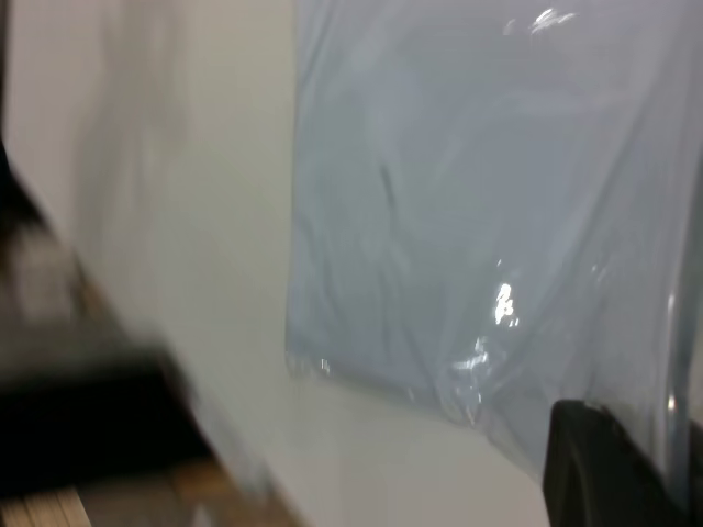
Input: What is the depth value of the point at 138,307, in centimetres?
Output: Roughly 43.1cm.
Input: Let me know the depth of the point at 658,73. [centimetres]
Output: 16.5cm.
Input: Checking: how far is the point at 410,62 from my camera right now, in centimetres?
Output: Estimated at 23.1cm.
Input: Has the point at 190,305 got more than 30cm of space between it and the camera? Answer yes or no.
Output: yes
